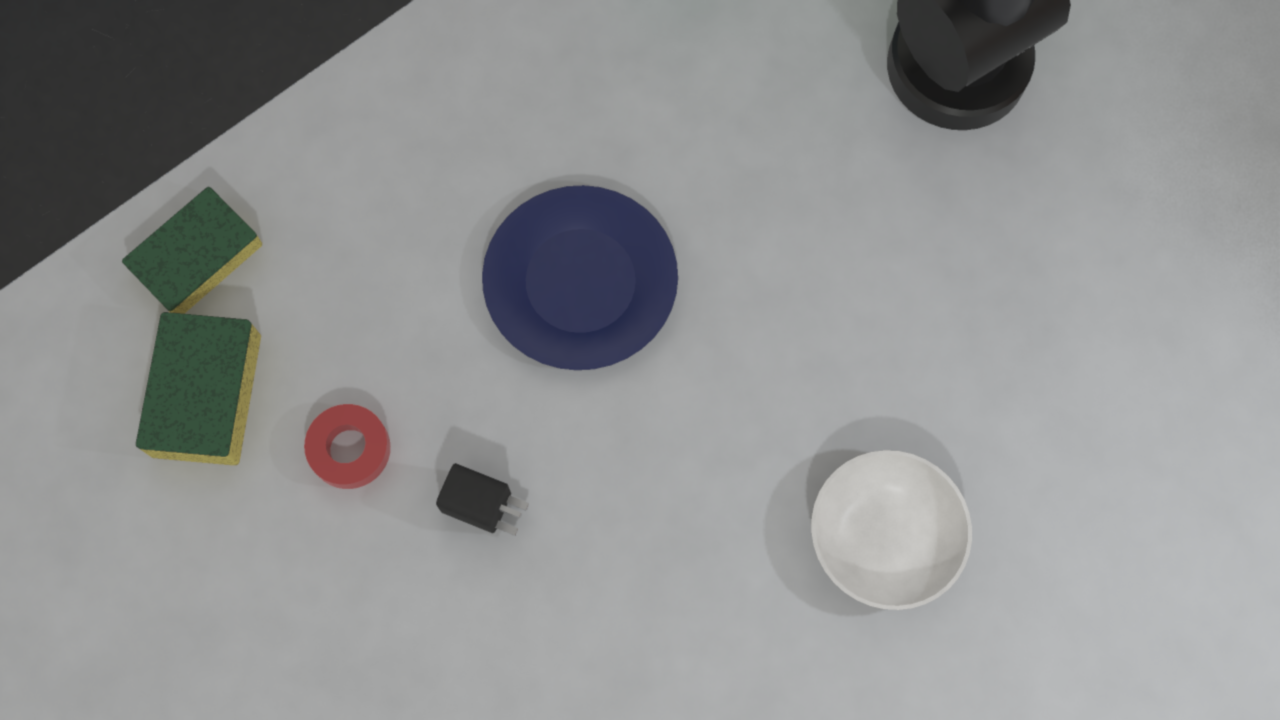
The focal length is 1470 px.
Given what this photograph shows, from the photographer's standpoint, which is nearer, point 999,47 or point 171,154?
point 999,47

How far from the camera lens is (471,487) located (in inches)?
45.30

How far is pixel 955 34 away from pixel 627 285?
1.096 ft

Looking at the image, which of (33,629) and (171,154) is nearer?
(33,629)

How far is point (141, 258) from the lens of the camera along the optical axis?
48.12 inches

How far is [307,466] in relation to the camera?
3.937 ft

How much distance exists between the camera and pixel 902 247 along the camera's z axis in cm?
125.6

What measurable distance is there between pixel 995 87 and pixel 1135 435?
1.042 feet

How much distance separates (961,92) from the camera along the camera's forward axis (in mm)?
1259

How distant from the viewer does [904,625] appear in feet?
3.823

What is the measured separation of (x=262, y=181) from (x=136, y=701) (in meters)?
0.444

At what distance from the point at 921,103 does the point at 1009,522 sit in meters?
0.364

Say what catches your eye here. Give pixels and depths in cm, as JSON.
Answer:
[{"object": "plate", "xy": [580, 277], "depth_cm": 124.3}, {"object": "sponge", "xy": [199, 389], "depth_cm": 117.8}]

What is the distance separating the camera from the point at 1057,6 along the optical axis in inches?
46.43

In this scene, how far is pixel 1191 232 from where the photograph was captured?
1.261 meters

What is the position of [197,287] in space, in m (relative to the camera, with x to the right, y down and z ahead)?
(-0.367, -0.060, 1.218)

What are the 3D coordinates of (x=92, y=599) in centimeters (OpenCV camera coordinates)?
(-43.6, 19.1, 116.9)

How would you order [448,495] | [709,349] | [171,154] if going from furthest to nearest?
[171,154], [709,349], [448,495]
